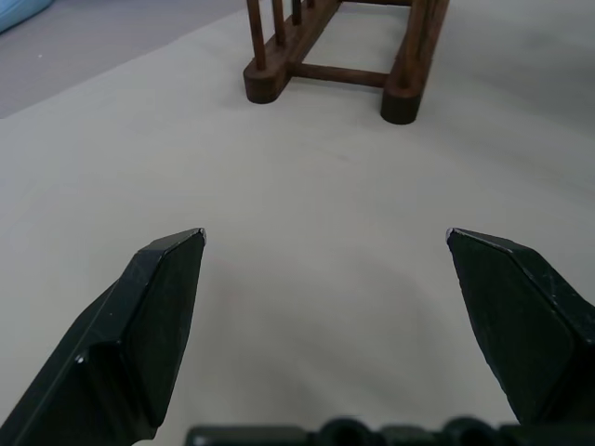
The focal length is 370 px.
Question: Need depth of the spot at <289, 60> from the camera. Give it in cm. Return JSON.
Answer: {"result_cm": 26.2}

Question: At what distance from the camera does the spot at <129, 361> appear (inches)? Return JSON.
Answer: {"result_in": 2.4}

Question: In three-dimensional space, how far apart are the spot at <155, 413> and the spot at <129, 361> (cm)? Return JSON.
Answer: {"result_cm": 1.5}

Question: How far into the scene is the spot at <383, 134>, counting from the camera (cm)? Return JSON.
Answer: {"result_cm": 21.7}

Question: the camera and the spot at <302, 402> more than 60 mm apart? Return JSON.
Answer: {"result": true}

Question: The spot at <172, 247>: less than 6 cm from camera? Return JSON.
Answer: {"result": false}

